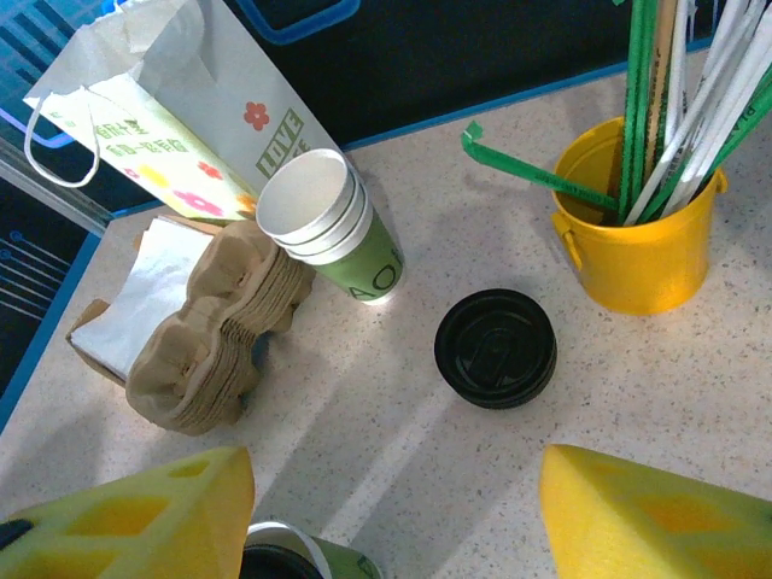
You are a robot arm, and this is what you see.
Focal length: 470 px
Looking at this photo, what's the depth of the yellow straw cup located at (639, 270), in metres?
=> 0.307 m
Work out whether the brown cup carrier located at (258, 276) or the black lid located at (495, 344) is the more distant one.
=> The brown cup carrier
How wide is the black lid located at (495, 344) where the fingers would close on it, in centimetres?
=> 9.0 cm
